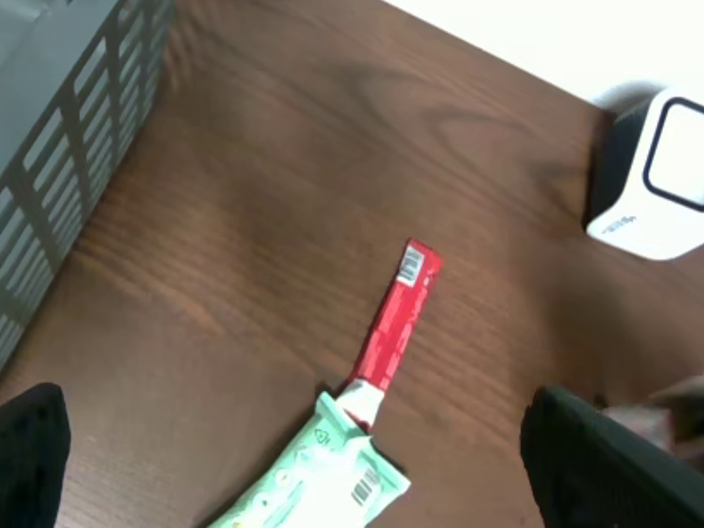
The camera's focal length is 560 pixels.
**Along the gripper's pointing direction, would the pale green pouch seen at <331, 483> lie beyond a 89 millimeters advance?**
Yep.

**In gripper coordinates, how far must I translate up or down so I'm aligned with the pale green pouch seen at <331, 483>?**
247 millimeters down.

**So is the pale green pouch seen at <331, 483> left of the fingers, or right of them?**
Right.

